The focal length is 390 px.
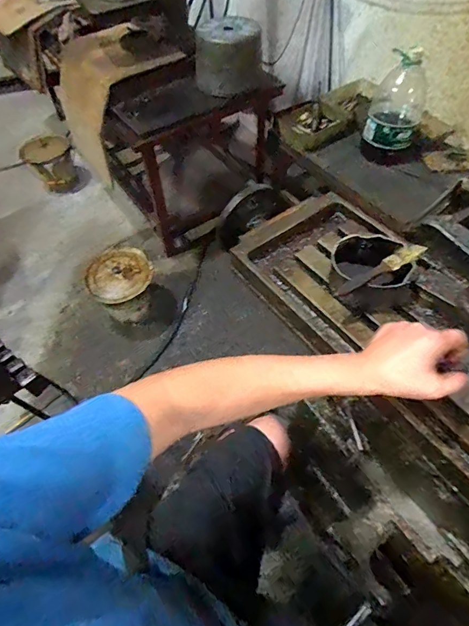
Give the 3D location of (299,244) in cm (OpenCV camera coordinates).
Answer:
(11.4, -12.5, 70.0)

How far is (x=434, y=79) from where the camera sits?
153.6cm

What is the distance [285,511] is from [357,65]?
1.962 metres

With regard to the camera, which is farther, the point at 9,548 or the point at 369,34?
the point at 369,34

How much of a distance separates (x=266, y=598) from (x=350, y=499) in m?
0.191

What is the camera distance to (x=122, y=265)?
1.448 meters

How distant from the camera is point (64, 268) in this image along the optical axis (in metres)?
1.854

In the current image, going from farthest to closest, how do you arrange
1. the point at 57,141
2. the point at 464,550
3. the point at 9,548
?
the point at 57,141
the point at 464,550
the point at 9,548

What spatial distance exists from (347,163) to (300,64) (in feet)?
2.599

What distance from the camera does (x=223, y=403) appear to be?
0.373m

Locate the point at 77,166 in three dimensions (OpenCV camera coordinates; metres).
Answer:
(-0.851, -0.796, 2.012)

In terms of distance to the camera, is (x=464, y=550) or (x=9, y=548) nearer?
(x=9, y=548)

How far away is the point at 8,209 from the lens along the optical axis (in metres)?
2.072

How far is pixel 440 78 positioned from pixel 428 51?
0.417 feet

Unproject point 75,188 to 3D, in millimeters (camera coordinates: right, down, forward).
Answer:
(-894, -702, 2096)

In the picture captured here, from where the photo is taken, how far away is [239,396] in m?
0.379

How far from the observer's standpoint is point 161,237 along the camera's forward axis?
183.5 cm

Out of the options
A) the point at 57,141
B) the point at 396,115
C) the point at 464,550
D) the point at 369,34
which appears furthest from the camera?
the point at 57,141

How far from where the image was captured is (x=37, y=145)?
6.203ft

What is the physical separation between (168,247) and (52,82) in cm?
115.4

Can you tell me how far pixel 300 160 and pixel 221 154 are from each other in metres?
0.669

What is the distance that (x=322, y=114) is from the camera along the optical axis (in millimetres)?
1557

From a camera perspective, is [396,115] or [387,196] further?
[387,196]
